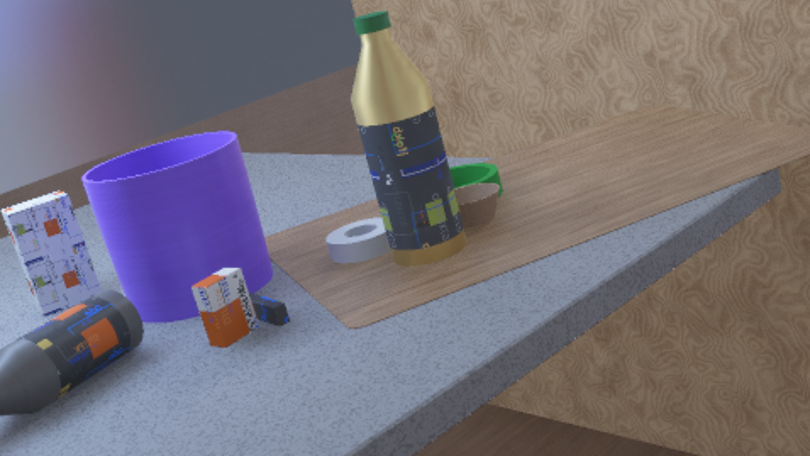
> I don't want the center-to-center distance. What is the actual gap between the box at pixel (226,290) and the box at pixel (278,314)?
0.8 centimeters
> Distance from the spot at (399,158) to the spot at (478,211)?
12.0 centimeters
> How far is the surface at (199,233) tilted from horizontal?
88 deg
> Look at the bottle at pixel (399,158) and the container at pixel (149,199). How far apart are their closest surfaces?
11.7 centimeters
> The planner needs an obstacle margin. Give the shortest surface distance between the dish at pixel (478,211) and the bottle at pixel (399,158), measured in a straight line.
1.0 centimeters
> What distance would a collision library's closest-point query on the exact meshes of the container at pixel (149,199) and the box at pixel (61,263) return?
6.3 centimeters
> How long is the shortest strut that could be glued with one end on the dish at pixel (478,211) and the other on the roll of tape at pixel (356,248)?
4.4 centimeters
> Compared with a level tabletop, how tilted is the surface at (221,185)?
89 deg
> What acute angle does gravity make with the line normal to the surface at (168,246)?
88 deg
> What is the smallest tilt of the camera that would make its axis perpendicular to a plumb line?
17 deg
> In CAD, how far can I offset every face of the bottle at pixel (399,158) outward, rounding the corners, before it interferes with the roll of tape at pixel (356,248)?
1.2 centimeters
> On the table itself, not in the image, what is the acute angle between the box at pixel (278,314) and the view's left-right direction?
53 deg
